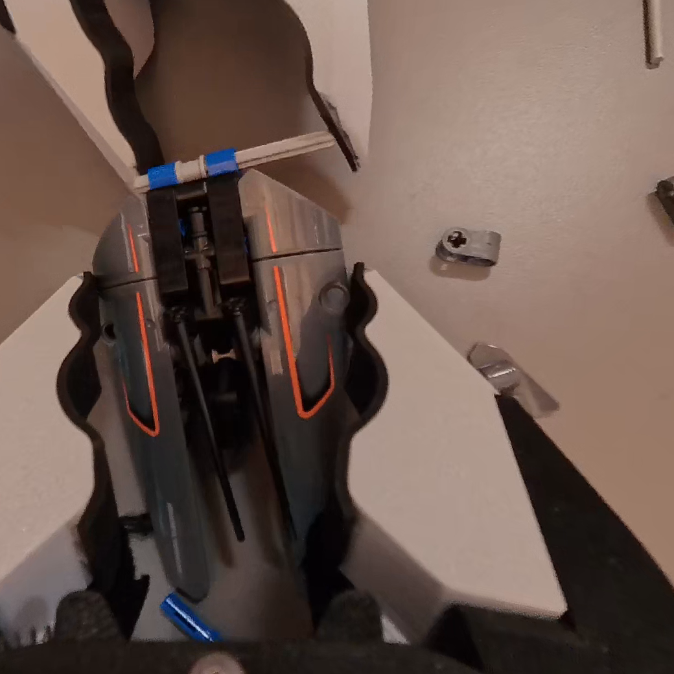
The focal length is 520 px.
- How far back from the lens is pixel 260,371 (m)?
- around 0.131 metres
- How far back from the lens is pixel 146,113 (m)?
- around 0.169 metres
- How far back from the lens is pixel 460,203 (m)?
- around 0.161 metres
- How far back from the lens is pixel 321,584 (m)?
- around 0.136 metres
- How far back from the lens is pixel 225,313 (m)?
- around 0.128 metres
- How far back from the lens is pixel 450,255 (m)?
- around 0.152 metres
